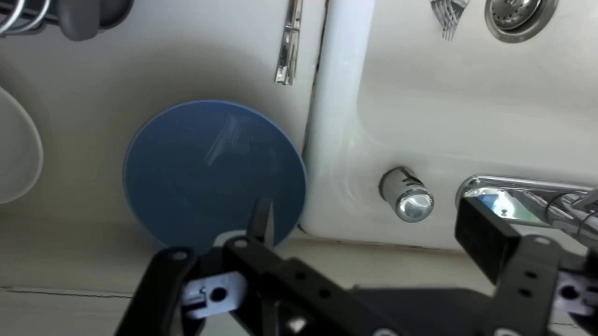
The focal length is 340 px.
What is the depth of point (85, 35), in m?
0.23
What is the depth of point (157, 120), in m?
0.30
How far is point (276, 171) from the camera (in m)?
0.35
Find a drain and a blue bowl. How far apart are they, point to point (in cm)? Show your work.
Drain: pixel (517, 17), depth ≈ 53.9 cm
Blue bowl: pixel (212, 159), depth ≈ 35.6 cm
Gap in the image plane ≈ 48.9 cm
Depth gap = 53.9 - 35.6 = 18.3 cm
Straight-line distance = sqrt(gap in the image plane^2 + depth gap^2) = sqrt(48.9^2 + 18.3^2) = 52.2 cm
